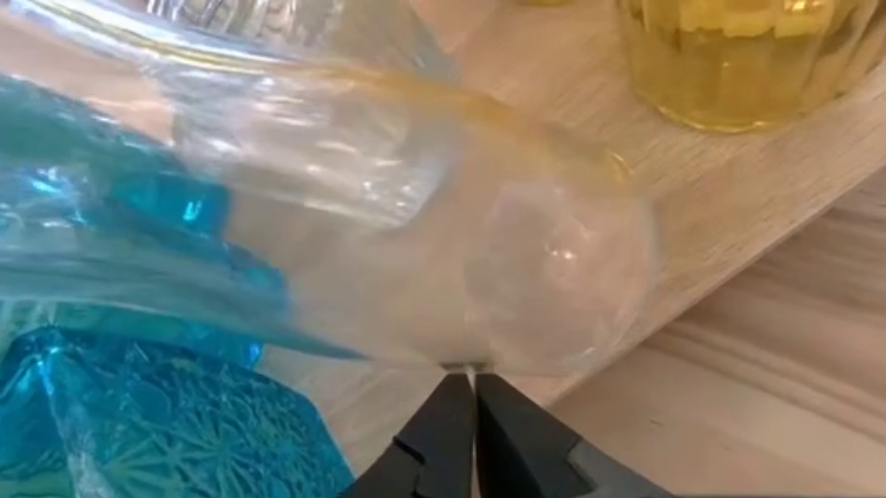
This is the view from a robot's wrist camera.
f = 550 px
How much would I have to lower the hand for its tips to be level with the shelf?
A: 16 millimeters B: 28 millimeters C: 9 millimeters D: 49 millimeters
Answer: D: 49 millimeters
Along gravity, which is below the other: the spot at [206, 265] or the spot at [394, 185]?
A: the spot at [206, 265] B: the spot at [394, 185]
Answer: B: the spot at [394, 185]
